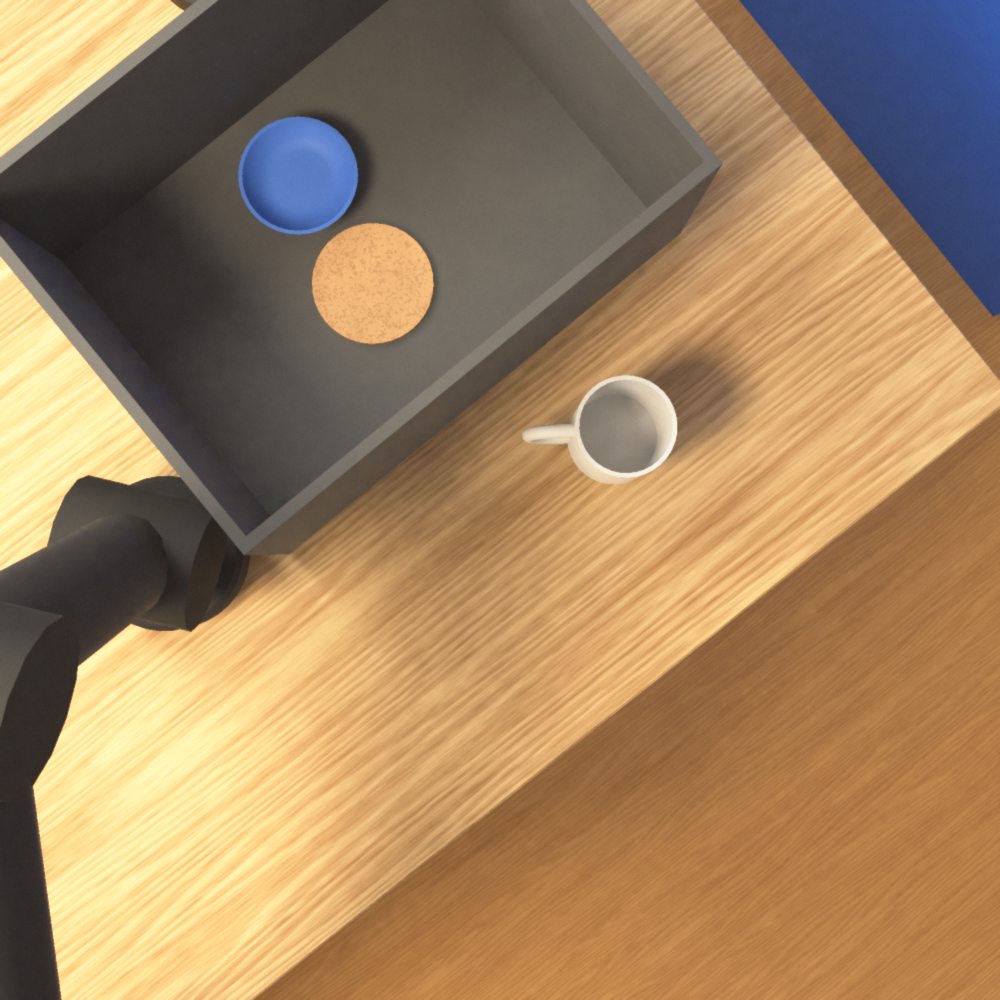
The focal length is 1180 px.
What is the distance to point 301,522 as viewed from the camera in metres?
0.82

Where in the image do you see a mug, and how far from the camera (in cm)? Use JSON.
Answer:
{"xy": [616, 430], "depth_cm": 92.8}

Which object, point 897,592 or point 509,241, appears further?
point 897,592

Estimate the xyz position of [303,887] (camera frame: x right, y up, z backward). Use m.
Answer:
(-0.152, -0.299, -0.914)

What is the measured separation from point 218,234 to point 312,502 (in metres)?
0.28

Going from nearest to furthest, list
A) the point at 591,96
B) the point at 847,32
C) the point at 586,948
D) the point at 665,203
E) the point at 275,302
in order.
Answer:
the point at 665,203 → the point at 591,96 → the point at 275,302 → the point at 847,32 → the point at 586,948

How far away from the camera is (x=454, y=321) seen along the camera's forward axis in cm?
93.1

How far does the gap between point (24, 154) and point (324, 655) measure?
16.35 inches

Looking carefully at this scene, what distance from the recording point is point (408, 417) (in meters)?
0.76

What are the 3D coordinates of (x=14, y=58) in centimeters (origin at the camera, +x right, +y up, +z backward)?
(-38.6, 35.1, -94.0)

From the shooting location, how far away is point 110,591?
68.7cm

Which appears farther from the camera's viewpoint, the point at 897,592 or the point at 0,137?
the point at 897,592

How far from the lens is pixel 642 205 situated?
0.94m

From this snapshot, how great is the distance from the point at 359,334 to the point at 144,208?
198 millimetres

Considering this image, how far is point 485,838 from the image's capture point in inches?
61.77

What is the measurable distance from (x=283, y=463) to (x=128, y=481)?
122 millimetres

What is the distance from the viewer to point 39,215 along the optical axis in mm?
845

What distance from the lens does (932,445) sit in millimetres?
934
